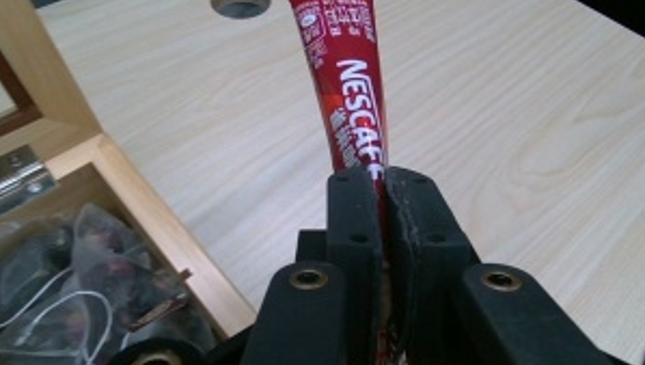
how far apart pixel 531,225 and the red sachet near 348,65
Options: 0.410 m | 1.508 m | 0.214 m | 0.787 m
0.214 m
What is the true 3D distance from pixel 139,87 to pixel 492,63?
Options: 0.267 m | 0.180 m | 0.394 m
0.267 m
What's the distance from my viewpoint to the red sachet near 348,65?
Options: 0.111 m | 0.072 m | 0.263 m | 0.171 m
0.111 m
